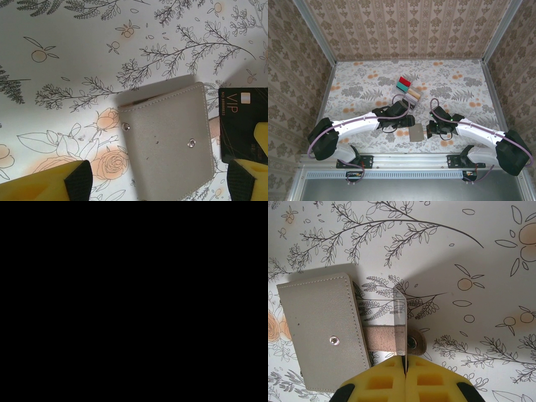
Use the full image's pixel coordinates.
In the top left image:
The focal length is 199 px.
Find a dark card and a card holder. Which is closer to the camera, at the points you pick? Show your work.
Dark card: at (248, 121), depth ≈ 19.5 cm
Card holder: at (167, 146), depth ≈ 17.1 cm
Compare the depths: 17.1 < 19.5
Closer: card holder
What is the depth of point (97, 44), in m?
0.145
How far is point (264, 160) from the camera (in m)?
0.189
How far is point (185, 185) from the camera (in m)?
0.188
